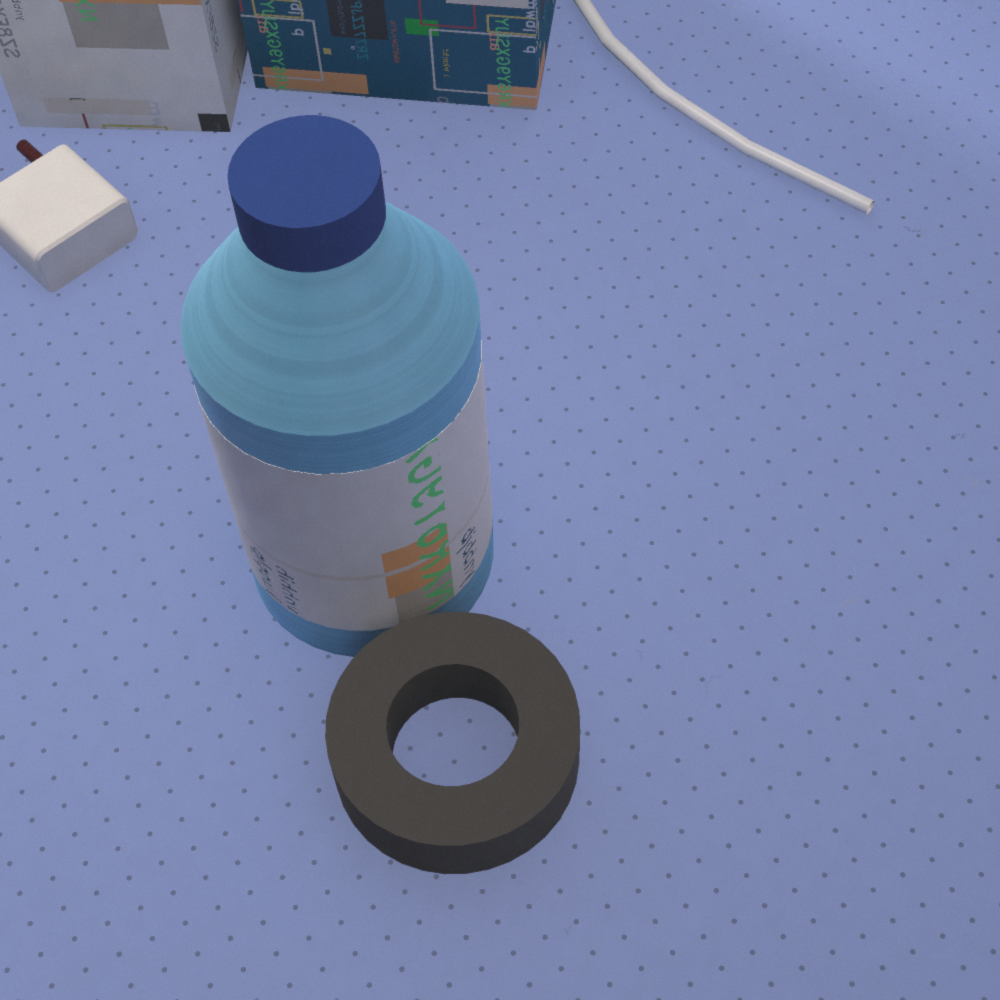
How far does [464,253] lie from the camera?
0.50m

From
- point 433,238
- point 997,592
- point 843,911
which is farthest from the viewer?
point 997,592

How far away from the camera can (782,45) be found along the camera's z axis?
545 millimetres

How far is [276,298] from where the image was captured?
333 millimetres

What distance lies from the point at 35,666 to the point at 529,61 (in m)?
0.24

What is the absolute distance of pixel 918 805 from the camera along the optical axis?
402mm

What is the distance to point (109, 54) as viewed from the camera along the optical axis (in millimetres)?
505

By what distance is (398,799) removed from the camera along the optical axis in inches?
15.21

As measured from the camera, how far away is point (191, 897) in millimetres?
395

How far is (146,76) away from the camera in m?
0.51

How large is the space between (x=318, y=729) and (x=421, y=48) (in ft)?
0.73

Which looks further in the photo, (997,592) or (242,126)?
(242,126)

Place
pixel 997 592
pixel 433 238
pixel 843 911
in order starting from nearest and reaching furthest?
pixel 433 238 → pixel 843 911 → pixel 997 592

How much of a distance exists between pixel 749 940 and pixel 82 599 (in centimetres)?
19.3

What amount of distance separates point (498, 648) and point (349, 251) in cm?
12.2

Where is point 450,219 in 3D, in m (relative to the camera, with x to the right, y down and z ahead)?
(-0.015, -0.086, 0.508)

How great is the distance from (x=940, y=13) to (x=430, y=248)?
0.28 meters

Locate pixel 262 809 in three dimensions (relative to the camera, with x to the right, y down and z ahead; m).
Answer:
(-0.058, 0.076, 0.406)

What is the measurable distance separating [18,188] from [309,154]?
20.2cm

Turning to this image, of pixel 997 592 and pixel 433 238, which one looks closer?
pixel 433 238

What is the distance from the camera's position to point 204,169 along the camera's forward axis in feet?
1.71

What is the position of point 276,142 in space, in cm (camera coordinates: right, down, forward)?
(-4.4, -7.1, 32.7)
